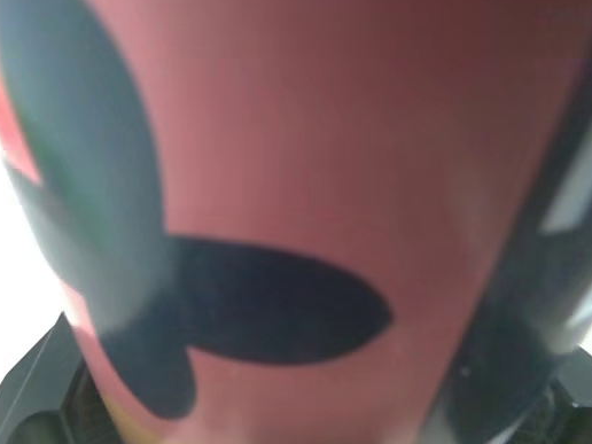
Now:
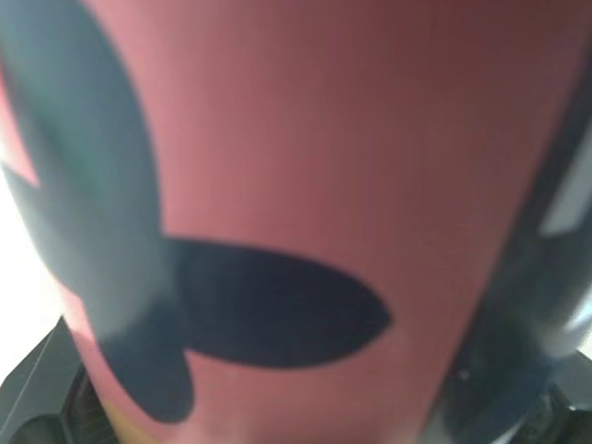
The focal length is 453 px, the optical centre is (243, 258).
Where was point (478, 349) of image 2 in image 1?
on the gripper
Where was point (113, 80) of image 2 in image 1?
moved
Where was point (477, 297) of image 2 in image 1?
on the gripper
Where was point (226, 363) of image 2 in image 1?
moved
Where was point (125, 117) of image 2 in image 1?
moved
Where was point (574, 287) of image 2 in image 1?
on the gripper
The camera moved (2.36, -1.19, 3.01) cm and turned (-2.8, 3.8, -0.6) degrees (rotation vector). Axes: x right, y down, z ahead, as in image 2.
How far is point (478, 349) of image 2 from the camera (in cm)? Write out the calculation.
In image 1: it moves with the camera, so can't triangulate
Depth ≈ 6.7 cm
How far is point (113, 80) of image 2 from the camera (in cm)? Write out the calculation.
In image 1: it moved, so can't triangulate
Depth ≈ 5.0 cm
